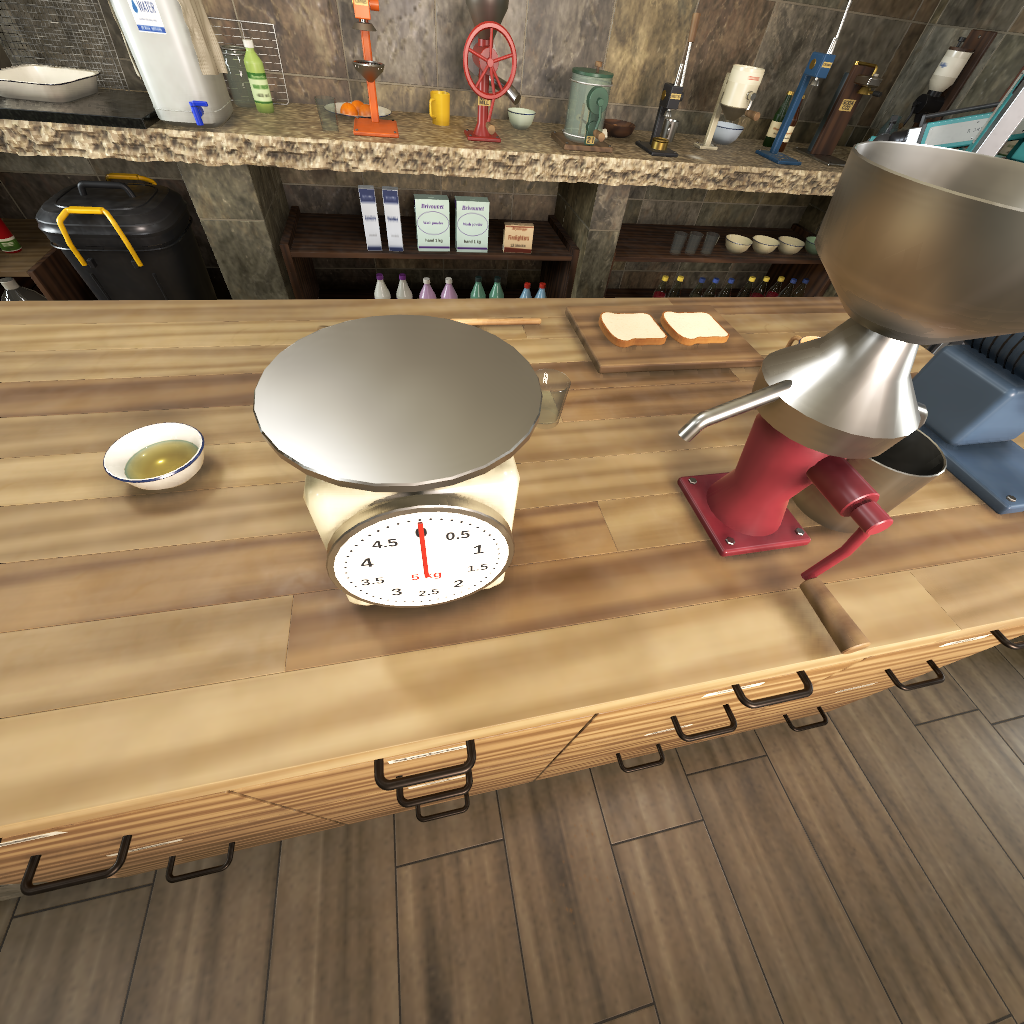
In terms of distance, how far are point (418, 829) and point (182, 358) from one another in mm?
1130

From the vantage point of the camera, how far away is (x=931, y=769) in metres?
1.246

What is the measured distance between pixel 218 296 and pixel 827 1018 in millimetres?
3621

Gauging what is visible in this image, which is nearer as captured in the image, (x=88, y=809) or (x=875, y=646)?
(x=88, y=809)

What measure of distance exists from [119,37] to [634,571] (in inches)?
110.39

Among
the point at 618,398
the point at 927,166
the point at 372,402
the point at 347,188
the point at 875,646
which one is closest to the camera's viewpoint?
the point at 372,402

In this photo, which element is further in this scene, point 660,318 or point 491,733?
point 660,318

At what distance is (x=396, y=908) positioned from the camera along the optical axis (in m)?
0.961

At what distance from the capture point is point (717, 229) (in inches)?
104.31

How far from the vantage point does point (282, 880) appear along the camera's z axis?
972mm

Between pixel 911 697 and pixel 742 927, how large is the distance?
91.9 cm

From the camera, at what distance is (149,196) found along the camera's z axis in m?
1.736

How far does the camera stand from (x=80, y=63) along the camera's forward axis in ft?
5.578

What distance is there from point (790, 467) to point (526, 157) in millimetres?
1895

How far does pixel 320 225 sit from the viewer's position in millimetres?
2129

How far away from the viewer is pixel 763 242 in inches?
97.56

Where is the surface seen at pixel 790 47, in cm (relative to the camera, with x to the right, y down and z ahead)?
(136.7, -228.0, 210.1)

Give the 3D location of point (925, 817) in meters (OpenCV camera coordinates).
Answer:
(1.128, 0.833, 1.167)

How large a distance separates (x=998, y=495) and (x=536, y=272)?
2.600 meters

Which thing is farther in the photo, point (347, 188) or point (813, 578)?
point (347, 188)

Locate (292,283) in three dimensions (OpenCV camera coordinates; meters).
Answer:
(-1.031, -1.073, 2.010)

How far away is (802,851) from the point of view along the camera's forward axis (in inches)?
43.09

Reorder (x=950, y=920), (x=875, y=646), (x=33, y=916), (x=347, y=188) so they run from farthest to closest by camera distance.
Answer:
1. (x=347, y=188)
2. (x=950, y=920)
3. (x=33, y=916)
4. (x=875, y=646)
